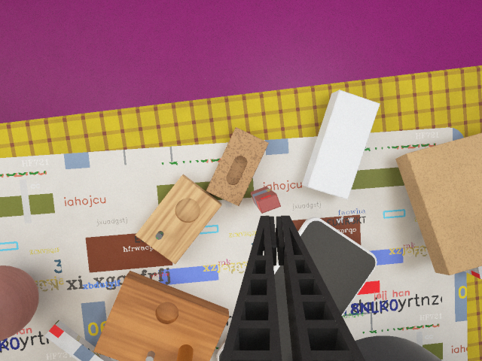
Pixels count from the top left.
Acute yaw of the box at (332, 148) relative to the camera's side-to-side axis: 72°
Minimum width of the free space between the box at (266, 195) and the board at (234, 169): 0.2 inches
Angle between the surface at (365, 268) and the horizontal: 0°
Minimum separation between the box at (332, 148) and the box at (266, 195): 1.2 inches
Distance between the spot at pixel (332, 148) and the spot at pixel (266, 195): 2.9 inches
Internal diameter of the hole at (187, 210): 0.8 inches
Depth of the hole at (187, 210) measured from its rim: 0.2 inches
